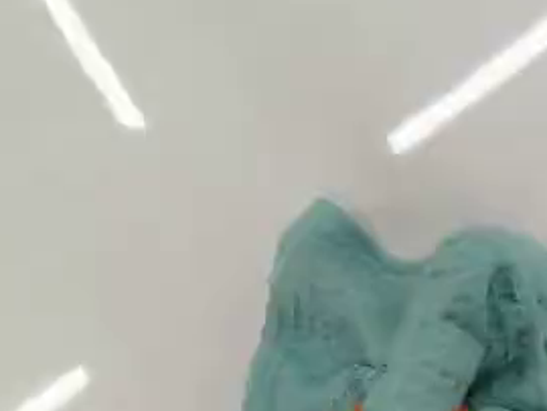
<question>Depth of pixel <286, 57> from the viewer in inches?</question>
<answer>10.8 inches</answer>
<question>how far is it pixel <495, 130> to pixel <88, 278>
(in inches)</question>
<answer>8.3 inches</answer>
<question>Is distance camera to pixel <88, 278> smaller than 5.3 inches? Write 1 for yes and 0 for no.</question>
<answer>0</answer>
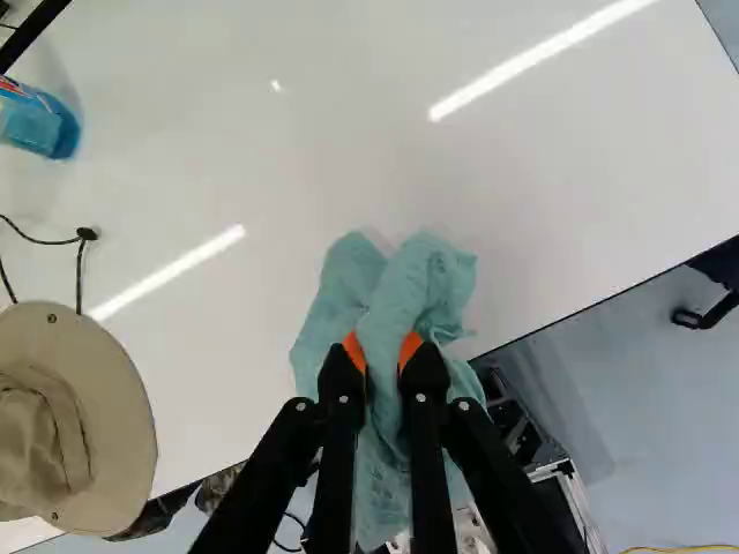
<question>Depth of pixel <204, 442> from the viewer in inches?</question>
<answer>12.4 inches</answer>
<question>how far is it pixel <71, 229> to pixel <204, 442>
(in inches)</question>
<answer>11.9 inches</answer>
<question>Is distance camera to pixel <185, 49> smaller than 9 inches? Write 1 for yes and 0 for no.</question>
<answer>0</answer>
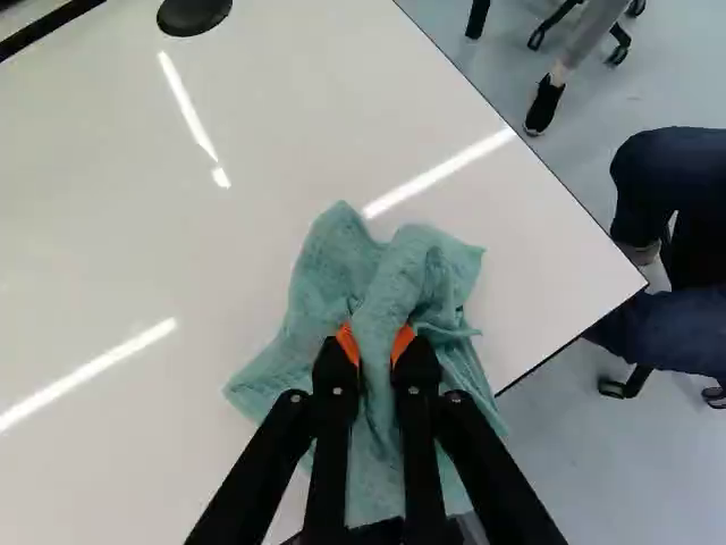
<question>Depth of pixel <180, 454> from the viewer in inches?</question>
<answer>7.6 inches</answer>
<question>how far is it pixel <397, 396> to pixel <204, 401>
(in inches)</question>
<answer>6.3 inches</answer>
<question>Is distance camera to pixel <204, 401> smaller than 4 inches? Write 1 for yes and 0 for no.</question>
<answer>0</answer>
